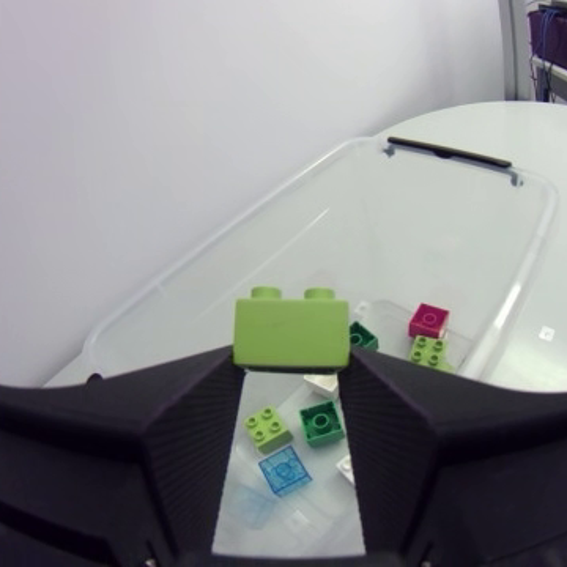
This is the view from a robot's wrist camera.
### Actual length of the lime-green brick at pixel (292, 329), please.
It measures roughly 3.0 cm.

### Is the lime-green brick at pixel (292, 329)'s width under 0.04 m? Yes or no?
Yes.

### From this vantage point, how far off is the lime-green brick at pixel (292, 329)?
Depth: 9.3 cm.

